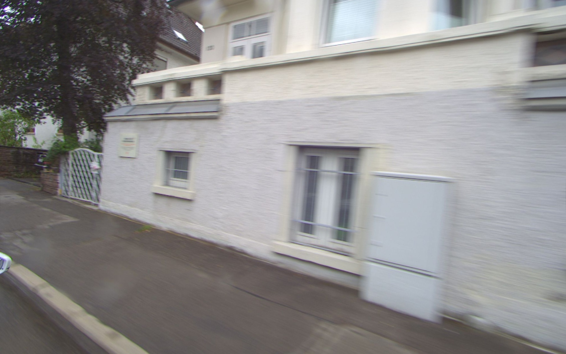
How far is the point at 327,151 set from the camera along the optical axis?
4.16 m

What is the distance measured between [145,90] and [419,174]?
574 centimetres

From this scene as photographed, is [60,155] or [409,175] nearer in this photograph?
[409,175]

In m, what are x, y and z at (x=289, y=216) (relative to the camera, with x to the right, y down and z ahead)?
(0.08, 0.44, 4.26)

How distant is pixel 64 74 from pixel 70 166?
2733mm

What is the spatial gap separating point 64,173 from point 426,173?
29.9 ft

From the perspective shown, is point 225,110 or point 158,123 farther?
point 158,123

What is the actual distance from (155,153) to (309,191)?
11.2 ft

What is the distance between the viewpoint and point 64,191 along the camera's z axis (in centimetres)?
814

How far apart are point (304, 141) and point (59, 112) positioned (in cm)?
760

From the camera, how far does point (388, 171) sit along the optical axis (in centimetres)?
351

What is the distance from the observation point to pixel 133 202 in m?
6.26

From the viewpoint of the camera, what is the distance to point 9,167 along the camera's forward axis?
11.7 meters

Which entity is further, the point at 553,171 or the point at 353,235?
the point at 353,235

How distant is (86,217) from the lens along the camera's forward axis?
6.19 metres

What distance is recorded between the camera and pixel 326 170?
4176 mm

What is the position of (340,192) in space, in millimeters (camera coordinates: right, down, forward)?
(802, 102, 4144)

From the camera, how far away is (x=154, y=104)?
609cm

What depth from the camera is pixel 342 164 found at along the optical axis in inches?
159

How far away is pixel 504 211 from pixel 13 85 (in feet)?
40.6

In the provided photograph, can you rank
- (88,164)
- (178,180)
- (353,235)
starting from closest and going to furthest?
(353,235) < (178,180) < (88,164)

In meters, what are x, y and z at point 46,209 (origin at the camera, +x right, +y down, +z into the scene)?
(-5.38, 0.52, 6.57)

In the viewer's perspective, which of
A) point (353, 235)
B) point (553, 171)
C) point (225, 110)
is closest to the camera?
point (553, 171)
